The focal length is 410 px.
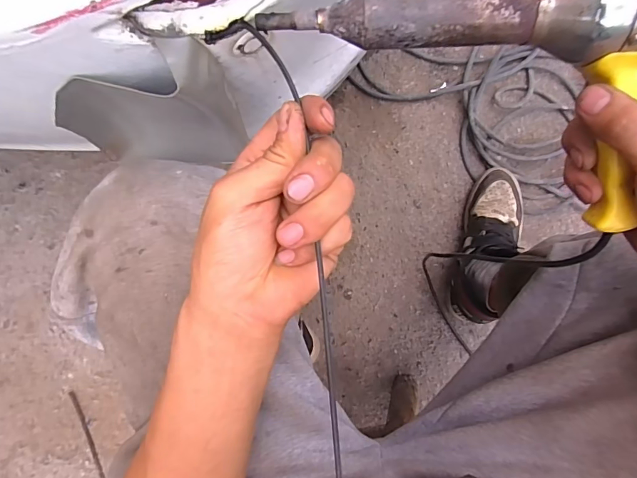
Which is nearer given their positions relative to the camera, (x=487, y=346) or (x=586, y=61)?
(x=586, y=61)

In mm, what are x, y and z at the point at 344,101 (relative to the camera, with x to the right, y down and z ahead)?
(54, -265, 776)

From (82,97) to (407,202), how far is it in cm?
57.7

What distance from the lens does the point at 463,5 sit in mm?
197

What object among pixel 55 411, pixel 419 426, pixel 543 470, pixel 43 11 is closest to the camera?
pixel 43 11

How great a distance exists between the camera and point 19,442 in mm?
919

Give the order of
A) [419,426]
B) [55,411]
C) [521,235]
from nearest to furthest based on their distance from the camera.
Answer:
[419,426]
[521,235]
[55,411]

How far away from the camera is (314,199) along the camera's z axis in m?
0.206

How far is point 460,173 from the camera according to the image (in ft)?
2.368

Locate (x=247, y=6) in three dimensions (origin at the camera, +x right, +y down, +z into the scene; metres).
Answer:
(-0.037, -0.128, 0.224)

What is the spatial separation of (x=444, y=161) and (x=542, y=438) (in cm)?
51.8

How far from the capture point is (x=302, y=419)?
34.5cm

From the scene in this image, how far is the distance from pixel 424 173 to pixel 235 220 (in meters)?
0.594

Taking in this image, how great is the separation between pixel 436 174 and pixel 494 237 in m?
0.167

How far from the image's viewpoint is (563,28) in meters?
0.195

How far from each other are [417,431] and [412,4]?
1.242 feet

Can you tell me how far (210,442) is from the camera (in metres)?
0.236

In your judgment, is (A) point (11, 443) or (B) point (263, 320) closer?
(B) point (263, 320)

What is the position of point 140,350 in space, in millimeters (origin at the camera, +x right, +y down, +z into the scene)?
(-118, 76, 290)

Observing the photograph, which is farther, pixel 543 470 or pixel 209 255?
pixel 543 470

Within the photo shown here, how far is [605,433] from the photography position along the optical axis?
283 millimetres

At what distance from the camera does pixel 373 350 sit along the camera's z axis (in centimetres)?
75.7

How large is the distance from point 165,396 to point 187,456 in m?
0.035
